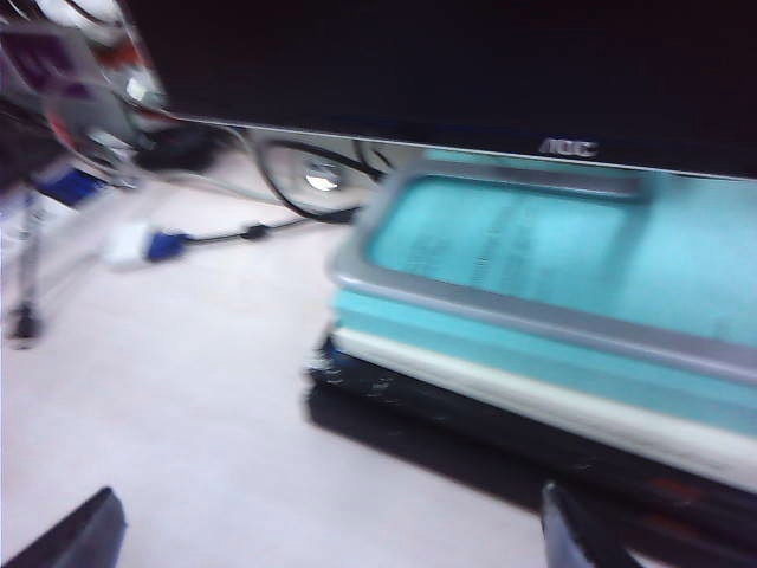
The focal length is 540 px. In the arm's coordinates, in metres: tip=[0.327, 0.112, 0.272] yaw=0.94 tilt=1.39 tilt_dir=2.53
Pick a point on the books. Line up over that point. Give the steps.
Books: pixel (555, 309)
Spot straight below the gripper: below the picture
Gap right in the picture ~ 0.085 m
Gap up in the picture ~ 0.172 m
Picture right, in the arm's axes = (cos(yaw), sin(yaw)) = (cos(0.94), sin(0.94)) = (0.590, 0.808)
Picture up, in the arm's axes = (-sin(yaw), cos(yaw)) = (-0.808, 0.590)
Move = gap right * picture right + gap up * picture up = 0.085 * (0.590, 0.808) + 0.172 * (-0.808, 0.590) = (-0.089, 0.170) m
Goal = tip + move = (0.327, 0.112) + (-0.089, 0.170) = (0.238, 0.282) m
Distance to move = sqrt((-0.089)**2 + 0.170**2) = 0.192 m
Already lined up (within 0.02 m)? 0.192 >= 0.02, so no
